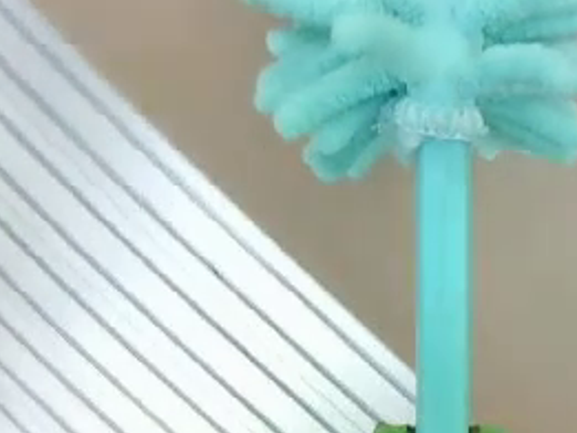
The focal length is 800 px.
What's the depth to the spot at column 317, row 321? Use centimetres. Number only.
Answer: 57.5
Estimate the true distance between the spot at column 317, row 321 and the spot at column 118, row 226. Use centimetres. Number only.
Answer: 16.2
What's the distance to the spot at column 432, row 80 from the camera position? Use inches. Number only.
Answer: 4.9
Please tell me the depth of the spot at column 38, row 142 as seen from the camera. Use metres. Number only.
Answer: 0.582
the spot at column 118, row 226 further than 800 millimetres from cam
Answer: No
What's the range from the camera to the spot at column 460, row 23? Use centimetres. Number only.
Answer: 12.5
